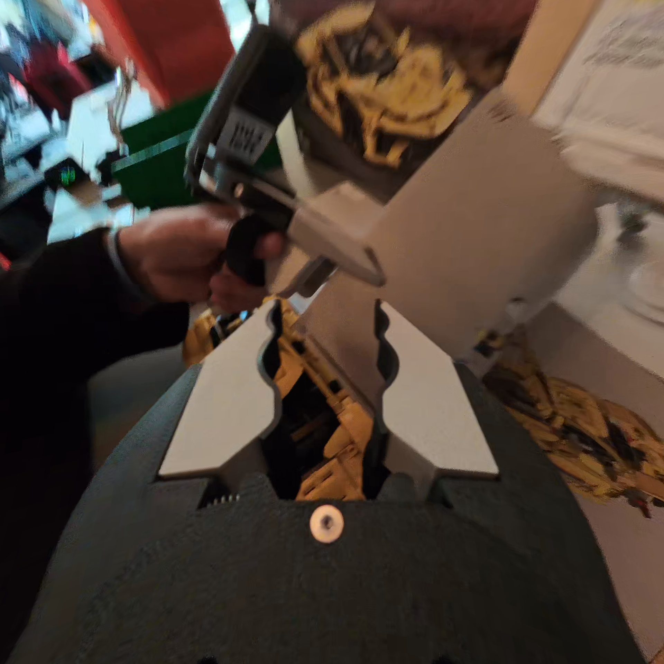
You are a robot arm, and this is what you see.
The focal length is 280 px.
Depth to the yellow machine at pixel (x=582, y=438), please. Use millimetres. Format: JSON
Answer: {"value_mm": 206}
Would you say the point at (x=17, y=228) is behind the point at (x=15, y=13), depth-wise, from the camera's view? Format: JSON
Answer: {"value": false}
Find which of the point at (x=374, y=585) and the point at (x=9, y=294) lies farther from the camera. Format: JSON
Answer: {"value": "point at (x=9, y=294)"}
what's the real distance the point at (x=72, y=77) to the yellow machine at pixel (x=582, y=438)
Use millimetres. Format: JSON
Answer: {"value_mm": 3480}
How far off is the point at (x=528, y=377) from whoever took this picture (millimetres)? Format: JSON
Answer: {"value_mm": 234}
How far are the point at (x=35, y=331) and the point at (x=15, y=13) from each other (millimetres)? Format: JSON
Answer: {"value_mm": 4399}
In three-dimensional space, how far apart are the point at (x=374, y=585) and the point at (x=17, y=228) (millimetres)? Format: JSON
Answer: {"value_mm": 1227}
